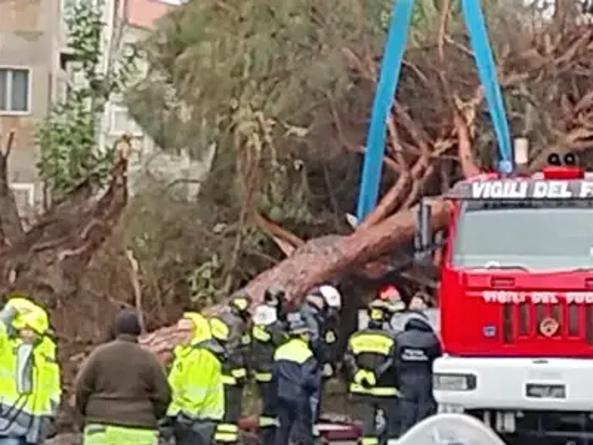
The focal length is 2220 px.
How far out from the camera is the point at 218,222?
96.1ft

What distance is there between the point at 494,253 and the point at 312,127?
36.1ft

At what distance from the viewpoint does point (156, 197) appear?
97.2 feet

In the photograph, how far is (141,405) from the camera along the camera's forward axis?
1435 cm

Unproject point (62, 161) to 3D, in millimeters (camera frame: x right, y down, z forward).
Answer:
(-3882, -1006, 36733)

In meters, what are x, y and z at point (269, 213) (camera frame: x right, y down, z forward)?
(-0.35, -0.12, 29.28)

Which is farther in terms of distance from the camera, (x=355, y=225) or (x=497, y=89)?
(x=355, y=225)

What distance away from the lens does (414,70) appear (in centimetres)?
2779

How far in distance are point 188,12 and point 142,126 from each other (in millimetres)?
2373

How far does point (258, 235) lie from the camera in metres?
29.1

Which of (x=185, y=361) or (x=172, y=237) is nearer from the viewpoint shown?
(x=185, y=361)

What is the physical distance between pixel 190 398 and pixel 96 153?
2115cm

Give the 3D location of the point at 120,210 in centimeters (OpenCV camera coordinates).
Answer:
(-214, -14, 2689)

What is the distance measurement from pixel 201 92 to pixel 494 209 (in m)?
11.8

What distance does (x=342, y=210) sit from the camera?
3020 cm

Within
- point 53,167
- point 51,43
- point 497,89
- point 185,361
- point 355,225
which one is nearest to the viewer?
point 185,361

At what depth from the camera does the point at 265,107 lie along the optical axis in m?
28.1

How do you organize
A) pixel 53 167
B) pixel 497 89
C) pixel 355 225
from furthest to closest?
pixel 53 167, pixel 355 225, pixel 497 89

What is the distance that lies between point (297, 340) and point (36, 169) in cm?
2260

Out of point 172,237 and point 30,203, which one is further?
point 30,203

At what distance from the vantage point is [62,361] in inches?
986

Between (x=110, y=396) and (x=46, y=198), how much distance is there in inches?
795

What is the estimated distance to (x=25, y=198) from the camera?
4535 centimetres
